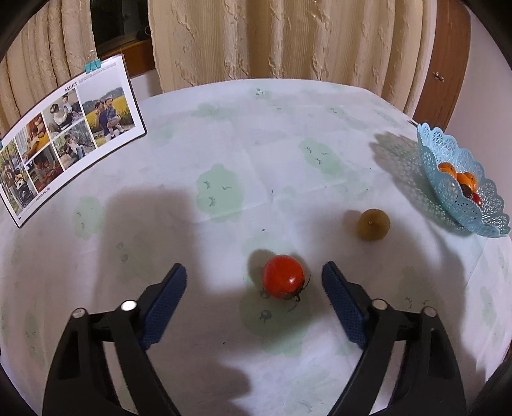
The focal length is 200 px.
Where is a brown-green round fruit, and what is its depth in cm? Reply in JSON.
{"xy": [373, 224], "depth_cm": 13.2}
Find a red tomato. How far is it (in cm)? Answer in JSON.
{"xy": [283, 276], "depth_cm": 10.7}
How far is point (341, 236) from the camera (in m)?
0.147
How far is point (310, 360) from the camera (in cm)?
9.1
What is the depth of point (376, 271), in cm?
12.6
